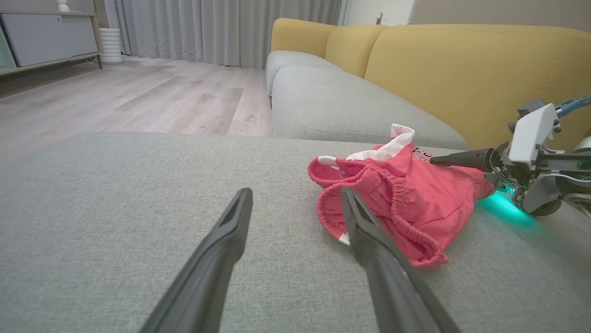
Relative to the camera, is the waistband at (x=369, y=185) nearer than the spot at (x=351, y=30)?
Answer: Yes
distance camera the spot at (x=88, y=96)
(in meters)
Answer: Approx. 1.486 meters
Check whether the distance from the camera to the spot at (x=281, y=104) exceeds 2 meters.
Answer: No
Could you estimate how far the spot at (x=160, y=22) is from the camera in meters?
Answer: Approx. 2.852 meters
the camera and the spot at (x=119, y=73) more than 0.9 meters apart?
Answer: Yes
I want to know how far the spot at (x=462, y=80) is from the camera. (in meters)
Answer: Approx. 0.754 meters
